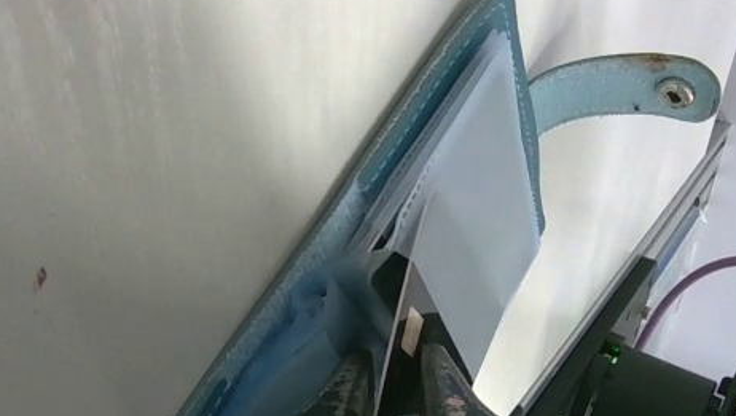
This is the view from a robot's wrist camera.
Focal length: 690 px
In the comparison between pixel [673, 243] and pixel [86, 236], the closer to the camera is pixel [86, 236].
The photo places pixel [526, 239] at a depth of 8 inches.
Ranking pixel [642, 23] and pixel [394, 270] by depth, the farther comes out as pixel [642, 23].
Pixel [526, 239] and pixel [652, 190] are 8 inches apart.
The actual distance between pixel [642, 23] and pixel [673, 243] is close to 11 inches.
